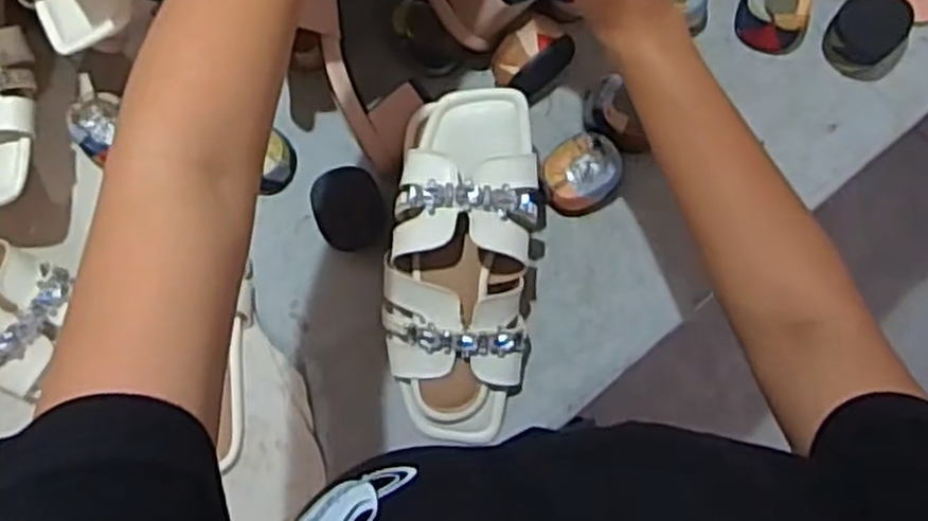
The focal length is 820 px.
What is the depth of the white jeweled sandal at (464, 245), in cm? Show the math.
Opposite edges: (489, 88), (439, 440)
Actual size ≈ 25.5 cm
Size in the image = √((489 − 439)² + (440 − 88)²) = 356 px
Distance from the camera = focal length × actual size ÷ size in the image = 820 × 25.5 ÷ 356 = 58.7 cm
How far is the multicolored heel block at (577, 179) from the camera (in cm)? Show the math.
Opposite edges: (582, 131), (582, 215)
Actual size ≈ 6.4 cm
Size in the image = 215 − 131 = 84 px
Distance from the camera = focal length × actual size ÷ size in the image = 820 × 6.4 ÷ 84 = 62.5 cm
